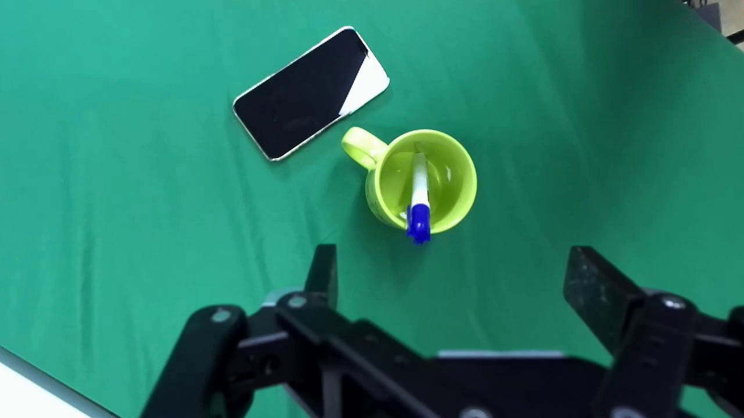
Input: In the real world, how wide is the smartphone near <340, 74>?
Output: 7.2 centimeters
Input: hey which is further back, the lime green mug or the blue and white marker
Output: The lime green mug
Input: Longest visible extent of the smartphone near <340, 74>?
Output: 14.8 centimeters
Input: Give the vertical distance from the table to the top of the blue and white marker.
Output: 11.8 centimeters
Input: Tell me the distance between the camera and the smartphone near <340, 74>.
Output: 42.9 centimeters
